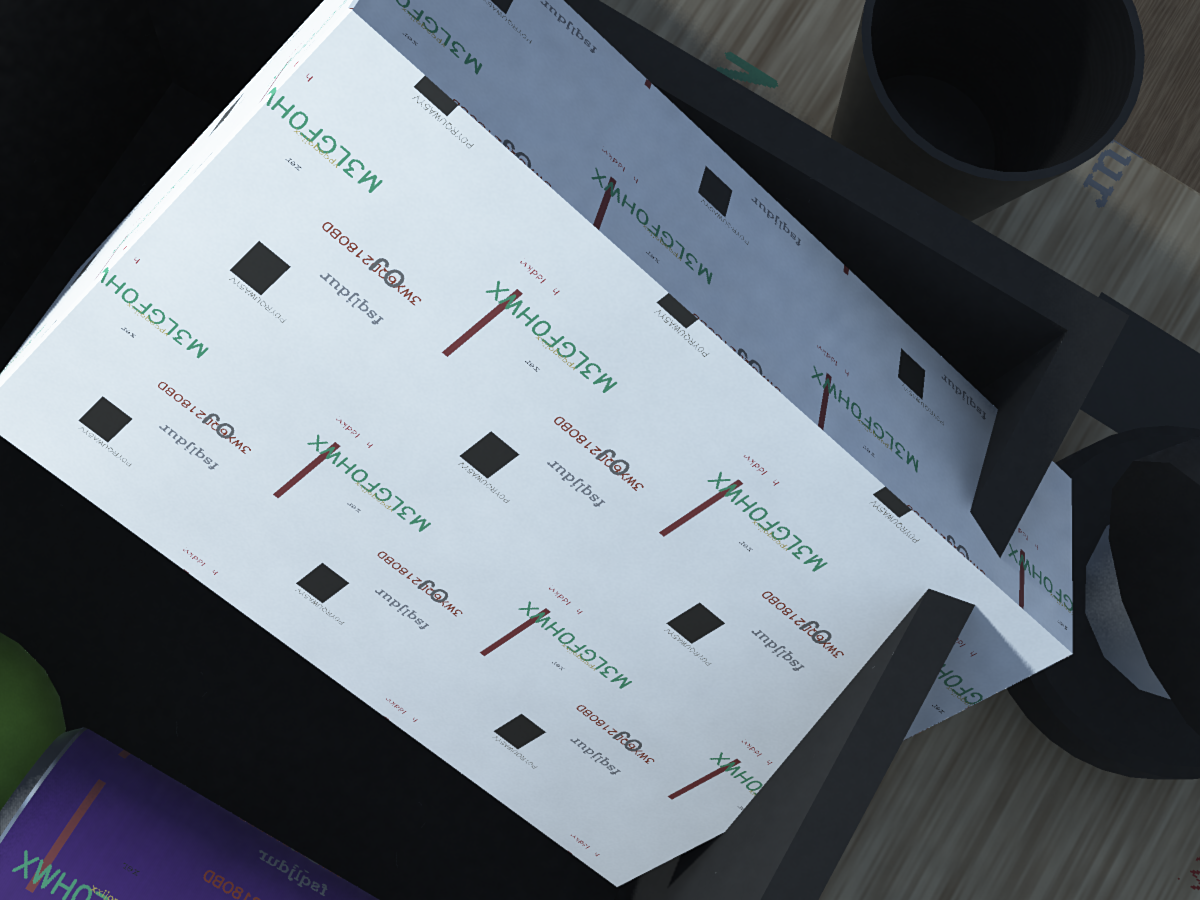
1. Of the cup at (988, 92) and the box at (532, 423), which has the smaller depth?
The box.
2. The surface at (423, 648) vs the surface at (1080, 102), which is nearer the lens?
That's the surface at (423, 648).
3. I'd like to know the distance between the surface at (1080, 102) and the box at (532, 423).
I'd say 29.0 centimetres.
4. How far does the surface at (49, 831) lie from the point of view of this shot?
Looks like 46.3 centimetres.
5. Quick one: depth of the surface at (1124, 95)?
Its depth is about 56.7 centimetres.
6. Depth to the surface at (62, 105), please.
55.3 centimetres.
7. Give me the depth of the surface at (207, 569).
About 44.9 centimetres from the camera.
